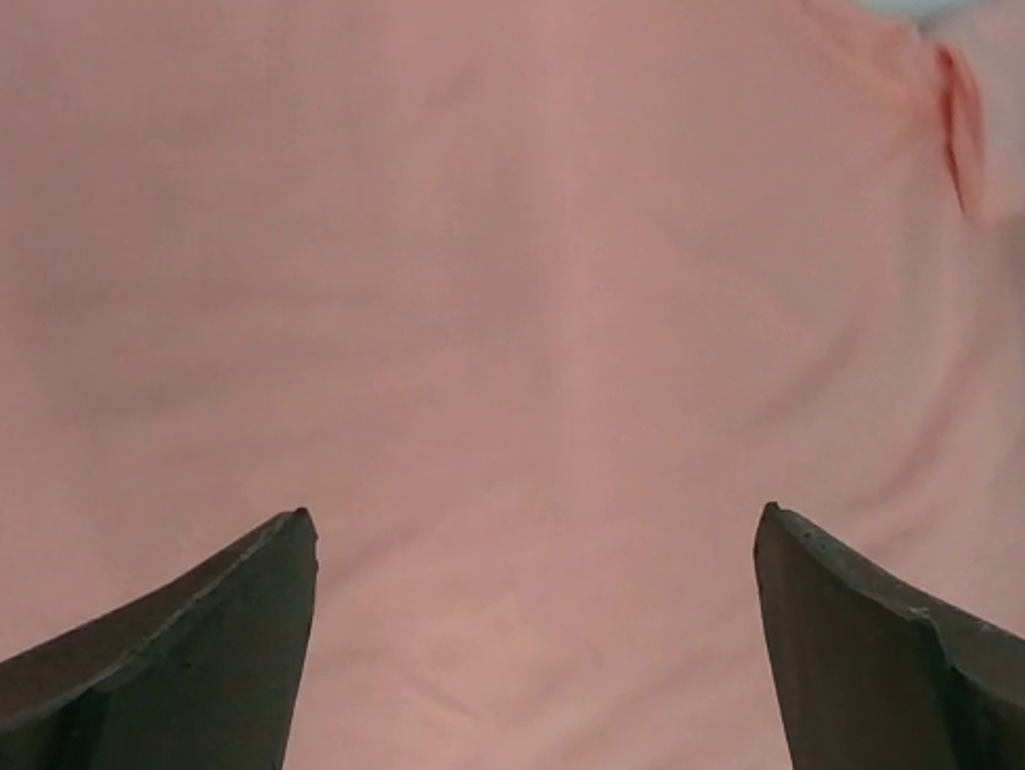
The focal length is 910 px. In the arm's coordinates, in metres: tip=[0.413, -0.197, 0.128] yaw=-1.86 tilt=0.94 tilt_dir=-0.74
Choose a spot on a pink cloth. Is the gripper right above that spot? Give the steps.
Pink cloth: pixel (476, 229)
Going straight down, the gripper lands at: (327, 463)
Offset right in the picture ~ 0.044 m
Offset up in the picture ~ 0.065 m
Picture right, in the arm's axes = (cos(yaw), sin(yaw)) = (cos(-1.86), sin(-1.86)) = (-0.285, -0.958)
Picture up, in the arm's axes = (-sin(yaw), cos(yaw)) = (0.958, -0.285)
Move = offset right * picture right + offset up * picture up = 0.044 * (-0.285, -0.958) + 0.065 * (0.958, -0.285) = (0.050, -0.061) m
New position = tip + move = (0.413, -0.197) + (0.050, -0.061) = (0.463, -0.258) m
Distance to move = sqrt(0.050**2 + (-0.061)**2) = 0.079 m
Lined up (within 0.02 m)? 0.079 >= 0.02, so no
